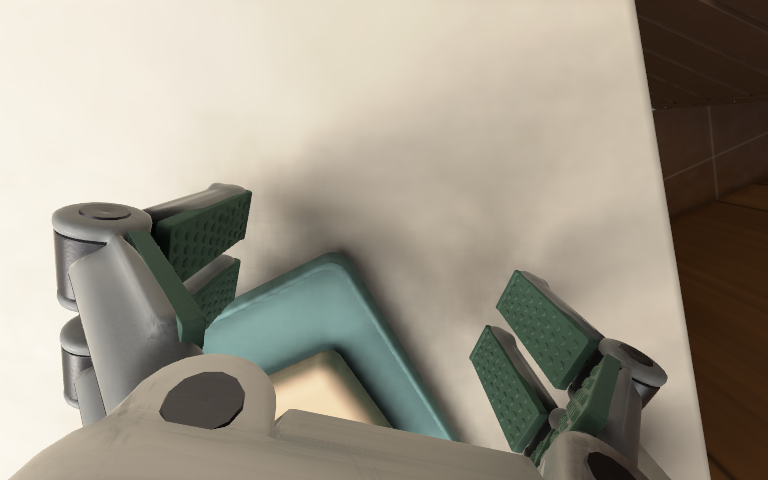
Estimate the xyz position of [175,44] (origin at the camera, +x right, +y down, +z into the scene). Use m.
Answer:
(-0.079, -0.074, 0.111)

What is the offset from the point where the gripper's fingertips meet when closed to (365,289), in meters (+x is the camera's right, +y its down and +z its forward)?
(-0.004, 0.004, 0.012)

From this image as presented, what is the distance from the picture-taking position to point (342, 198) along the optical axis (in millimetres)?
133

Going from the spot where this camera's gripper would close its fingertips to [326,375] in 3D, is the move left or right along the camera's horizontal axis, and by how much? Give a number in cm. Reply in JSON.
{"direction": "left", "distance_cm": 2.3}

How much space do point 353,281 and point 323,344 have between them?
0.052 meters

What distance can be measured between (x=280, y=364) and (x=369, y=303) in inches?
2.75

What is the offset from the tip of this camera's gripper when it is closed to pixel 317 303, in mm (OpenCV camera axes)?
(-30, 13, 21)

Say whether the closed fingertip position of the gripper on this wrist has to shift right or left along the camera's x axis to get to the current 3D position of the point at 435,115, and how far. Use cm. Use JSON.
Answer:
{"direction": "right", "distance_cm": 2.6}

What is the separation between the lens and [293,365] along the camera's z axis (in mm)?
152

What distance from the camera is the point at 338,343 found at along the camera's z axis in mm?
158

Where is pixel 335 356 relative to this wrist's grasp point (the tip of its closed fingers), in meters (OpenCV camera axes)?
(-0.020, 0.040, 0.021)

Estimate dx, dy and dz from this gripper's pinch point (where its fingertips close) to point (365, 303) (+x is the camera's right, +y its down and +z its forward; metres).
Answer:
(-0.004, 0.010, 0.004)

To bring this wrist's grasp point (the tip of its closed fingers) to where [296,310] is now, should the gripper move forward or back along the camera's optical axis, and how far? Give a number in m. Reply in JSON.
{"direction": "forward", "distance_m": 0.022}

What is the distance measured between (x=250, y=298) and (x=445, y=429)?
0.128 m

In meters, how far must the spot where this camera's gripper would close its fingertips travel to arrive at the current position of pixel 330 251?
0.029

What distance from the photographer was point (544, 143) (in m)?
0.127

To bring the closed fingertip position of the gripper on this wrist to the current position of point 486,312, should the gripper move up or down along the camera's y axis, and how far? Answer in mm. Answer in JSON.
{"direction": "down", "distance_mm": 20}

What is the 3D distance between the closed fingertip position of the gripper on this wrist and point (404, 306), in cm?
3.5

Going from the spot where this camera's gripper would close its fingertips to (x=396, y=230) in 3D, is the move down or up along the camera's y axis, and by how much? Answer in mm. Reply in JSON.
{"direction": "up", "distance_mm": 24}

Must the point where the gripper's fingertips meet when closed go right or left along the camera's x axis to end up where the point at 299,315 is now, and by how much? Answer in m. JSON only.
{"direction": "left", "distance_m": 0.039}
